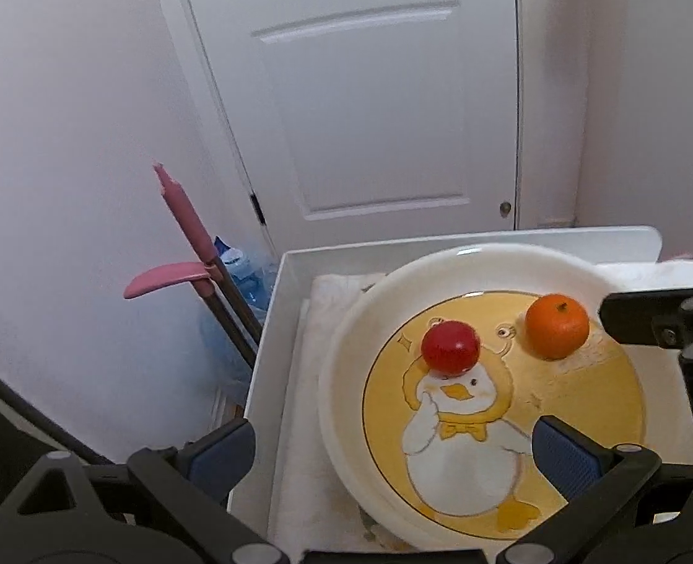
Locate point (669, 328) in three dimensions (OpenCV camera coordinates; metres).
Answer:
(0.092, 0.012, 0.108)

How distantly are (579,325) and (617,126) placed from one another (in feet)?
2.869

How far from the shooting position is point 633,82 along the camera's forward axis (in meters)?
0.740

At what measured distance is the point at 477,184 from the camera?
1.243 meters

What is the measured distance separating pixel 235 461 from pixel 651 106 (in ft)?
3.018

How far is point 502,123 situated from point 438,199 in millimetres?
297

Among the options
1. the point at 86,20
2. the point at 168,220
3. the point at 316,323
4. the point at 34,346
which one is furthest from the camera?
the point at 168,220

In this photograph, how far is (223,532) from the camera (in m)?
0.065

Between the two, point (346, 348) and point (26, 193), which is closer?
point (346, 348)

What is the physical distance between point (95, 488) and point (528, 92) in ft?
3.906

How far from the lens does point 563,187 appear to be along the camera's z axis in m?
1.215

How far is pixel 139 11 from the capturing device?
0.821m

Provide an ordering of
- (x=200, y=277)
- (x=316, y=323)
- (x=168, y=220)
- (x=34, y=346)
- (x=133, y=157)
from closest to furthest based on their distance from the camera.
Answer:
(x=316, y=323)
(x=200, y=277)
(x=34, y=346)
(x=133, y=157)
(x=168, y=220)

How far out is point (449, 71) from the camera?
101.5cm

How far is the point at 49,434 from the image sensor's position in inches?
13.70

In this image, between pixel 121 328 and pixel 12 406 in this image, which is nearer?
pixel 12 406

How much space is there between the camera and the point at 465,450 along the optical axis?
0.223m

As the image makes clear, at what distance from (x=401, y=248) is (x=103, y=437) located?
0.647 metres

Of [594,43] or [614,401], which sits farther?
[594,43]

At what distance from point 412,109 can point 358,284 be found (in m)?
0.910

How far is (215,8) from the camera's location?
93.2cm

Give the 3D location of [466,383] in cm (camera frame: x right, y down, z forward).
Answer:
(6.8, 5.7, 25.2)

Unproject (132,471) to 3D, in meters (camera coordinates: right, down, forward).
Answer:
(-0.045, 0.038, 0.082)
